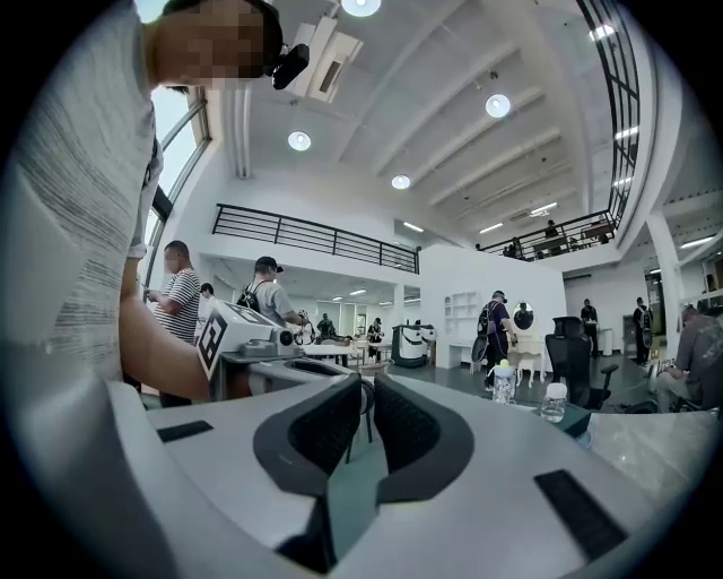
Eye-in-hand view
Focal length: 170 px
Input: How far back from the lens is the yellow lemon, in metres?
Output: I can't see the yellow lemon here.
Input: How far away does point (286, 243) sit from the point where this was shot, in metres?
Output: around 3.95 m
Input: Point to the taller bottle, then give the depth in metres.
Output: (504, 382), 0.52 m
